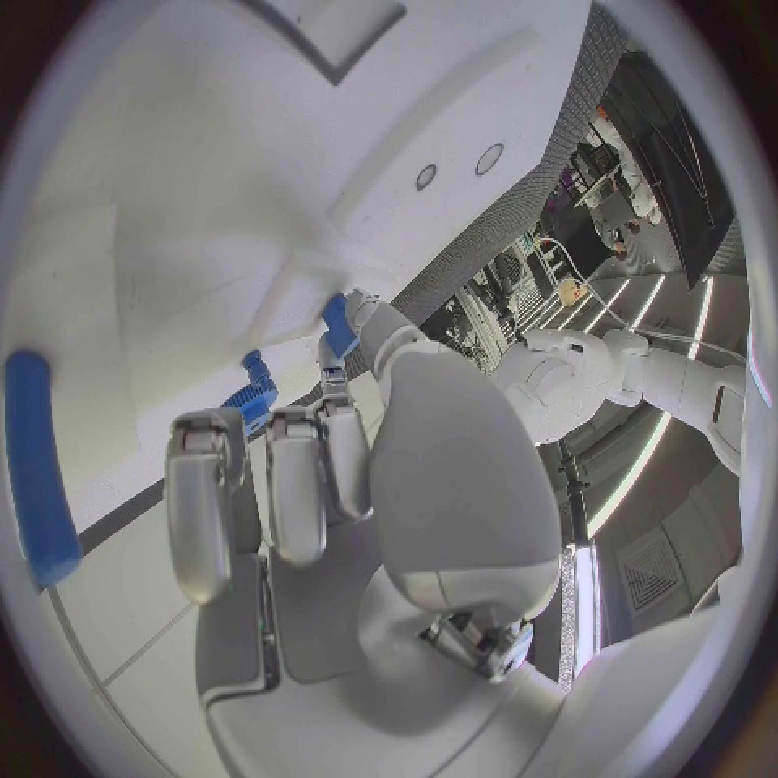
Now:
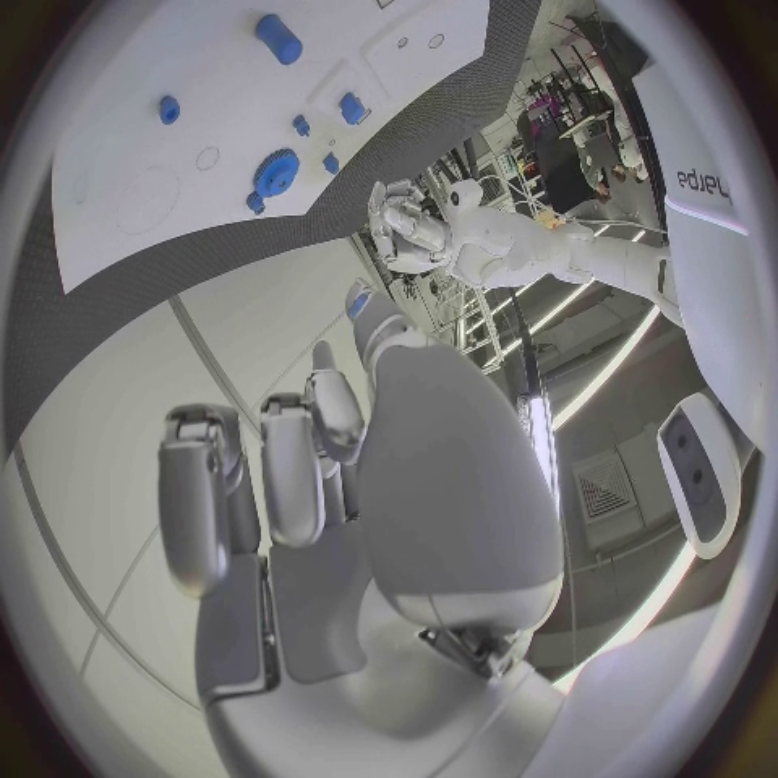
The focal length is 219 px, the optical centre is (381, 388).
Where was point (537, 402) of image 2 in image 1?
[583, 552]
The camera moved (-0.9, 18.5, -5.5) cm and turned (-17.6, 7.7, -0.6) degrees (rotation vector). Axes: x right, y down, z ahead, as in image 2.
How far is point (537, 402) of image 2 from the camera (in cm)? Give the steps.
Same point in image 1: (583, 552)
Lens distortion: too large to triangulate
Estimated depth ≈ 59.5 cm
